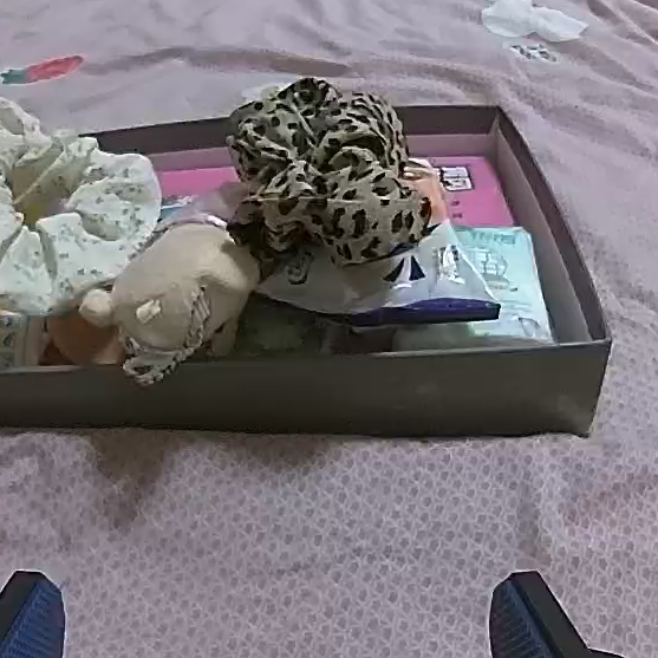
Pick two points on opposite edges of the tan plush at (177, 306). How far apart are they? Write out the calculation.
Actual size ≈ 4.8 cm
Endpoints: (124, 353), (244, 248)
Size in the image = sqrt((244 - 124)^2 + (353 - 248)^2) = 159 px
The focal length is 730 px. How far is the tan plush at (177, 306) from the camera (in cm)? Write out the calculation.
Distance = focal length * actual size / size in the image = 730 * 4.8 / 159 = 22.0 cm
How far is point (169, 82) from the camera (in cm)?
51.1
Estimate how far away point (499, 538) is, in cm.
21.1
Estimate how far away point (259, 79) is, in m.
0.492
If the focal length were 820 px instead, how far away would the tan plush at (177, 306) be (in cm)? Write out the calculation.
Distance = focal length * actual size / size in the image = 820 * 4.8 / 159 = 24.8 cm
